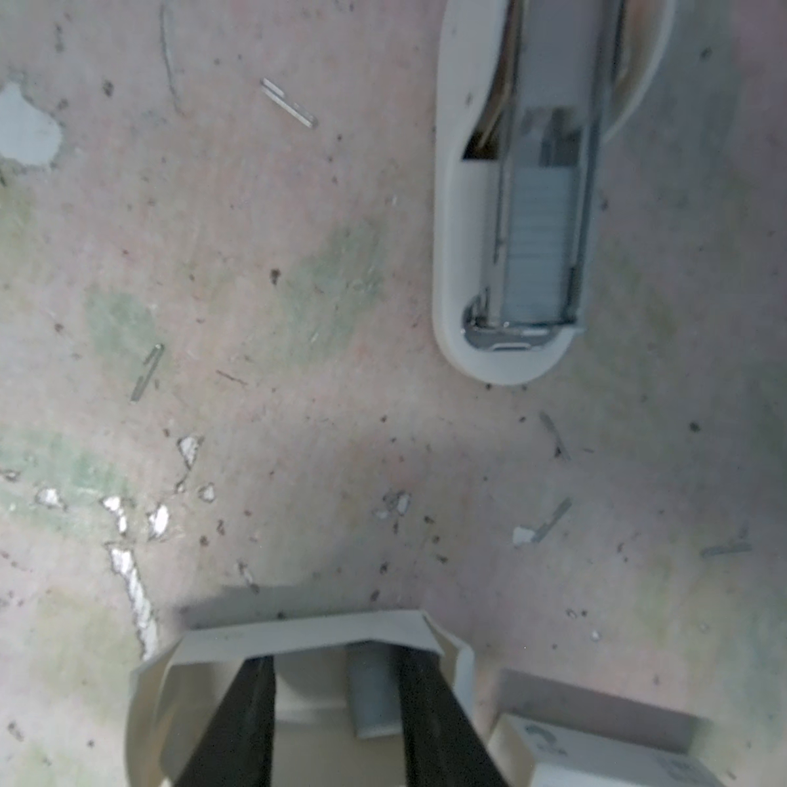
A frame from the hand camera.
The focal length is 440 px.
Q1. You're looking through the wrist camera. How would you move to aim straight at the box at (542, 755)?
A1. Shift 4.6 centimeters to the right and 1.8 centimeters down.

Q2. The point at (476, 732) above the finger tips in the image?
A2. No.

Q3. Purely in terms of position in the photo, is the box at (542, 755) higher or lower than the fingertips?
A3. In the photo, the box at (542, 755) appears lower than the fingertips.

